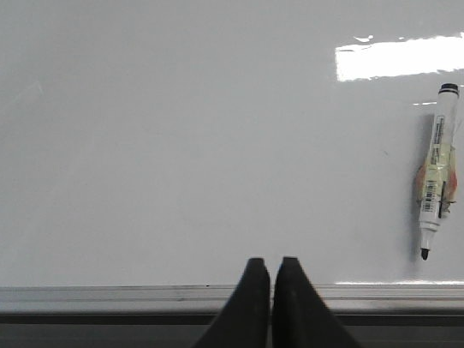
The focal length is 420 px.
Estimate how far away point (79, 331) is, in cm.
32.7
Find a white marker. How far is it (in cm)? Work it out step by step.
Position in the image: (440, 180)
Endpoints: (435, 232), (445, 84)
Apparent size = √((445 − 435)² + (232 − 84)²) = 148 px
Physical size ≈ 11.6 cm
Distance from the camera = focal length × physical size ÷ apparent size = 420 × 11.6 ÷ 148 = 32.9 cm
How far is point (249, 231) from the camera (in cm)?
33.0
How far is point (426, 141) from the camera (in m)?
0.346
